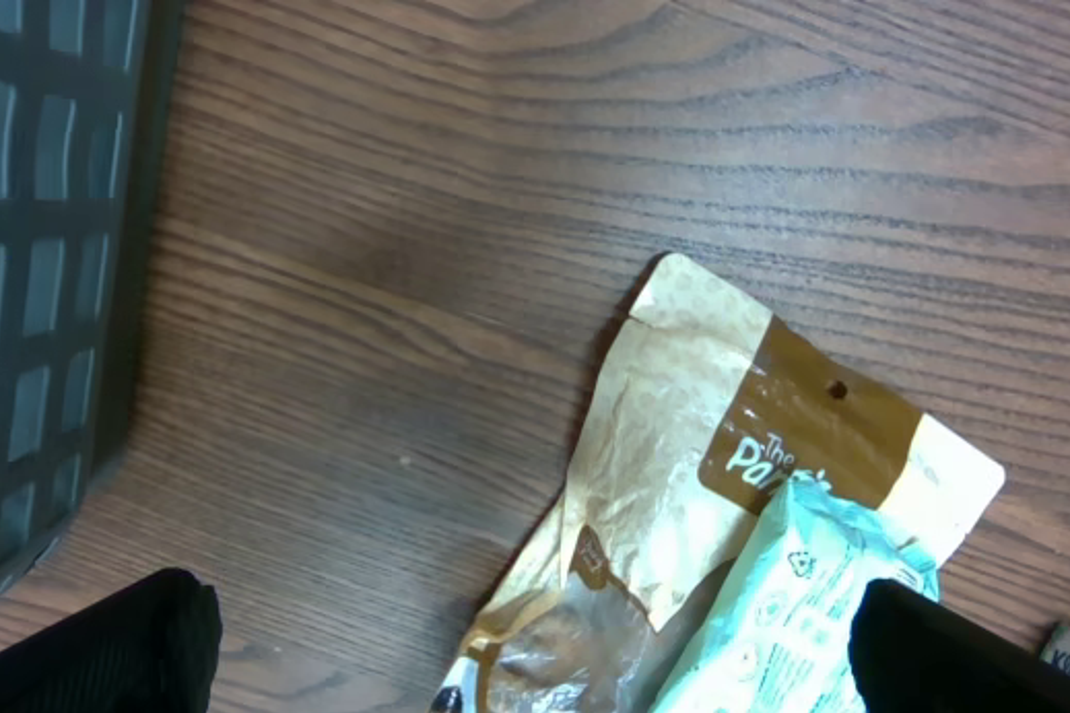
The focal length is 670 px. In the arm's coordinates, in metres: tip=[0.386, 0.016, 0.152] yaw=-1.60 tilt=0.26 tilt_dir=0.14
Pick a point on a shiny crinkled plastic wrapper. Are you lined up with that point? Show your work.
Shiny crinkled plastic wrapper: at (726, 411)
Where the gripper would land: (542, 381)
Gap right in the image ≈ 0.061 m
Gap up in the image ≈ -0.002 m
Image right, in the arm's axes = (cos(yaw), sin(yaw)) = (cos(-1.60), sin(-1.60)) = (-0.029, -1.000)
Image up, in the arm's axes = (-sin(yaw), cos(yaw)) = (1.000, -0.029)
Move = gap right · image right + gap up · image up = 0.061 · (-0.029, -1.000) + (-0.002) · (1.000, -0.029) = (-0.004, -0.061) m
Goal = tip + move = (0.386, 0.016) + (-0.004, -0.061) = (0.382, -0.045) m
Length of the move = √((-0.004)² + (-0.061)²) = 0.061 m
Lined up (within 0.02 m)? 0.061 ≥ 0.02, so no
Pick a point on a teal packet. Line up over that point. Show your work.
Teal packet: at (759, 687)
Where the gripper would land: (542, 381)
Gap right in the image ≈ 0.073 m
Gap up in the image ≈ -0.088 m
Image right, in the arm's axes = (cos(yaw), sin(yaw)) = (cos(-1.60), sin(-1.60)) = (-0.029, -1.000)
Image up, in the arm's axes = (-sin(yaw), cos(yaw)) = (1.000, -0.029)
Move = gap right · image right + gap up · image up = 0.073 · (-0.029, -1.000) + (-0.088) · (1.000, -0.029) = (-0.090, -0.070) m
Goal = tip + move = (0.386, 0.016) + (-0.090, -0.070) = (0.296, -0.054) m
Length of the move = √((-0.090)² + (-0.070)²) = 0.114 m
Lined up already (within 0.02 m)? 0.114 ≥ 0.02, so no
